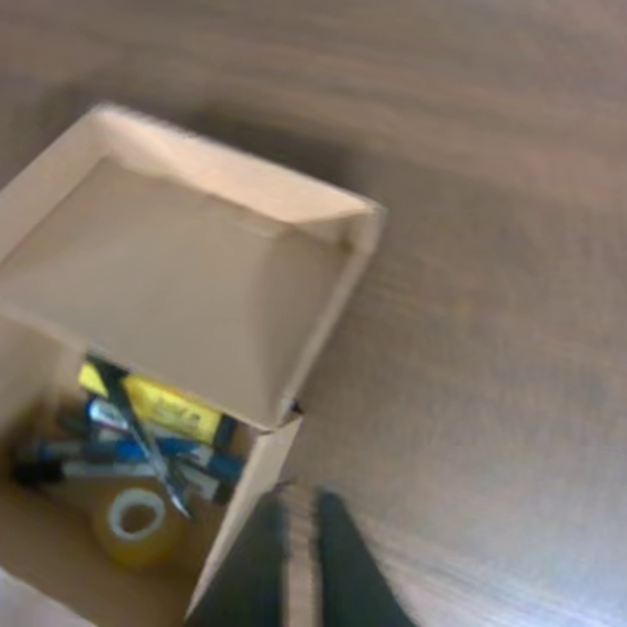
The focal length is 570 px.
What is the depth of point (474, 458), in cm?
36.3
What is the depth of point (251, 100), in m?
0.408
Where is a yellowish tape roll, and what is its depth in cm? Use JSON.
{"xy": [136, 521], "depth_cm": 37.4}
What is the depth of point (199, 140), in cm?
34.4
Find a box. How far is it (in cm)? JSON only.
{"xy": [159, 253], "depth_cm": 34.4}
